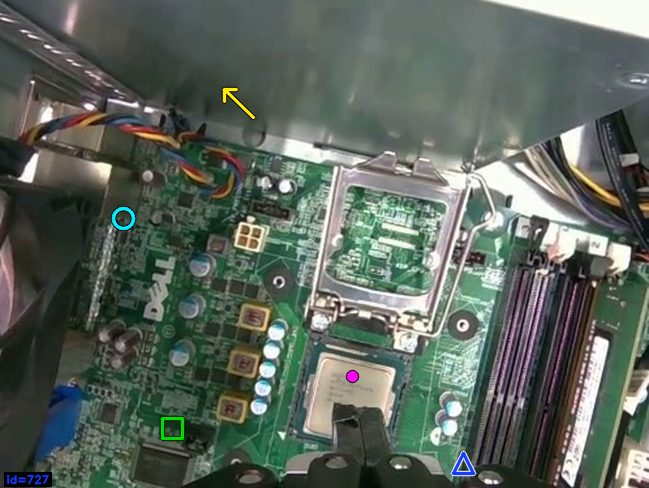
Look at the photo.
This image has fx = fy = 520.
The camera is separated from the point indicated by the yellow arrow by 15cm.
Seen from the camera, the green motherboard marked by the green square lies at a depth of 21cm.
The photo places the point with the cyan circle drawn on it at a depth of 21cm.
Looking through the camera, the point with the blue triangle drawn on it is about 21cm away.
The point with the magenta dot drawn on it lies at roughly 20cm from the camera.
